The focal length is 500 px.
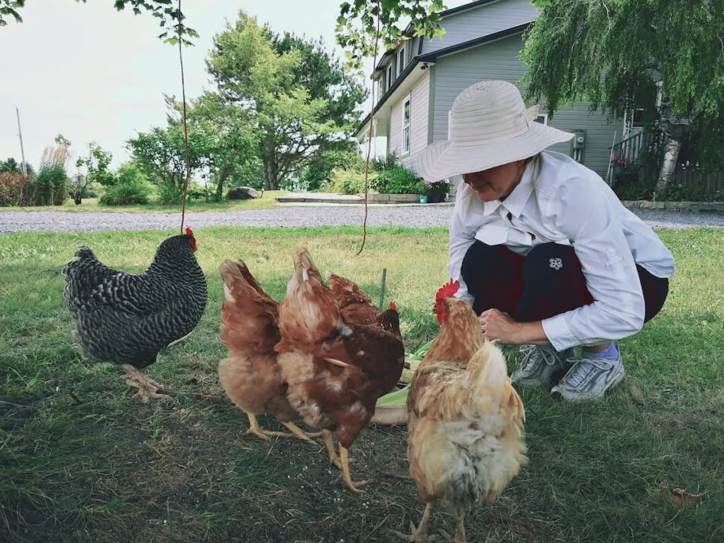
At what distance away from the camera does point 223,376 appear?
8.26 ft

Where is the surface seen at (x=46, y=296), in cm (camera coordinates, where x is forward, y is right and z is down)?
(463, -294, 23)

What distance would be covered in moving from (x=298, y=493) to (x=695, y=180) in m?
18.2

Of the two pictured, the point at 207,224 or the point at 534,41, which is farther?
the point at 534,41

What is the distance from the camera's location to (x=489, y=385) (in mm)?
1620

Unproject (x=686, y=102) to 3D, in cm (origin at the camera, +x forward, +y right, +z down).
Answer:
(1149, 754, -392)

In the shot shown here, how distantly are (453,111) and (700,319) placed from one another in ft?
10.5

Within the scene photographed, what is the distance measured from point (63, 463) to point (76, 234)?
304 inches

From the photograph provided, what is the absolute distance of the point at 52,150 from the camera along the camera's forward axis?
58.0ft

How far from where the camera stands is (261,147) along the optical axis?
108 ft

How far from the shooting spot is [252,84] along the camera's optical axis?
106ft

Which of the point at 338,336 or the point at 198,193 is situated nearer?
the point at 338,336

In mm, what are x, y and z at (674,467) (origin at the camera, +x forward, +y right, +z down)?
(2206, 1401, 879)

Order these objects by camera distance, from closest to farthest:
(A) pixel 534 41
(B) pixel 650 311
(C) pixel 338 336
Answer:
(C) pixel 338 336 < (B) pixel 650 311 < (A) pixel 534 41

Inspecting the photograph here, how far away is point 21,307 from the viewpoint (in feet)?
14.0

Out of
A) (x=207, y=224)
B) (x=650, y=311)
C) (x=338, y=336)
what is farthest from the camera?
(x=207, y=224)

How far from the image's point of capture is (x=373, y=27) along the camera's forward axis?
3.39 meters

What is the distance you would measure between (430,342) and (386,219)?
26.0 feet

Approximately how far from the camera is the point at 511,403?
1.80 metres

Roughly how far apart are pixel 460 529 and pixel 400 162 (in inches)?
772

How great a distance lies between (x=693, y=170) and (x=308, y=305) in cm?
1774

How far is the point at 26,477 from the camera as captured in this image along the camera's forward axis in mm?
2024

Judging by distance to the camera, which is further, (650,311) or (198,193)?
(198,193)
